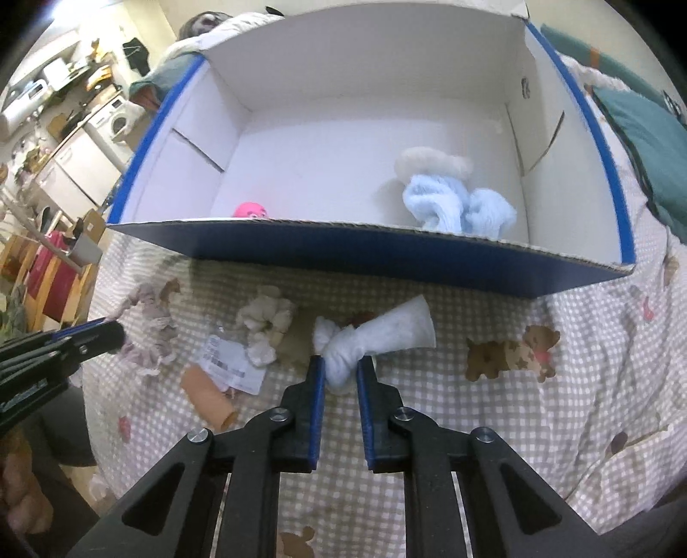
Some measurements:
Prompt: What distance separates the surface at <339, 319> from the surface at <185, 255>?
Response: Close to 7.0 inches.

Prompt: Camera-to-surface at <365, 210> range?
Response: 8.3 inches from the camera.

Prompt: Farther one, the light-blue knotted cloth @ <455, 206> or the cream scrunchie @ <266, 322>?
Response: The cream scrunchie is deeper.

